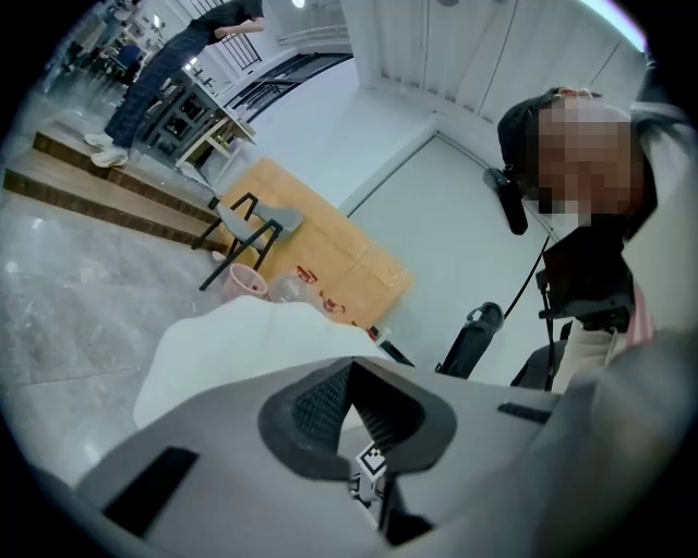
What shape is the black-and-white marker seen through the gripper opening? It's square.
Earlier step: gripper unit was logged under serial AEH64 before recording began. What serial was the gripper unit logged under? AEH64
What's the camera depth reading for the wooden panel at pixel 317,245, in cm? 113.9 cm
I want to know how far the spot at pixel 494,251 is from the wooden panel at pixel 317,245. Report lengths in cm. 141.4 cm
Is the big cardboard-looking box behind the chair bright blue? No, it's tan.
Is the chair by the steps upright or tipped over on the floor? Upright on its legs.
